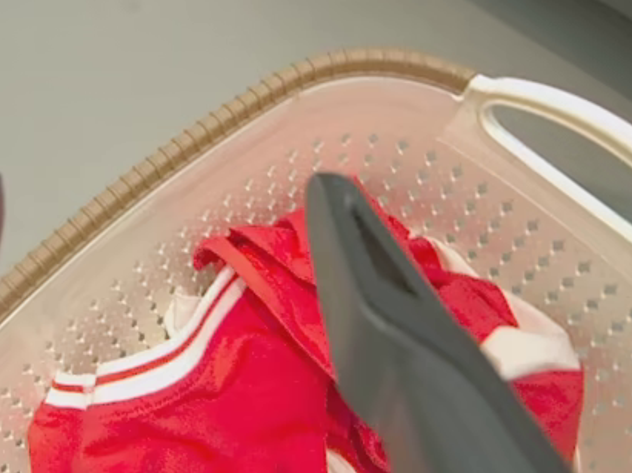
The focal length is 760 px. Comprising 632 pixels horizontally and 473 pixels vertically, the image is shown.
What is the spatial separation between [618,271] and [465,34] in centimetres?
24.4

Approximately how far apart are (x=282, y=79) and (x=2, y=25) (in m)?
0.277

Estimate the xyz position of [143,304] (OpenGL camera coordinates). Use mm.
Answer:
(-74, -31, -328)

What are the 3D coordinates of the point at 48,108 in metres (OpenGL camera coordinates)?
(-0.168, 0.081, -0.458)

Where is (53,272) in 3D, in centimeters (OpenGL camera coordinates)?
(-9.4, -1.4, -26.6)

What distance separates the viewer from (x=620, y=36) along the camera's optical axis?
0.516 m

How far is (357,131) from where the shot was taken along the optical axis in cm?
33.2

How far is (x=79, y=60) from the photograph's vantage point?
47.7cm

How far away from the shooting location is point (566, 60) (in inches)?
19.85

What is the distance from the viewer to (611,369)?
1.079 feet

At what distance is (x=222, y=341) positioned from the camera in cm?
30.4

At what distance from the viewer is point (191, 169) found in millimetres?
305

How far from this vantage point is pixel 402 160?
1.101ft

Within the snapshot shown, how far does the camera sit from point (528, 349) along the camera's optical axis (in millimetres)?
327

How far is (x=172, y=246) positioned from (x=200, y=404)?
0.068 metres
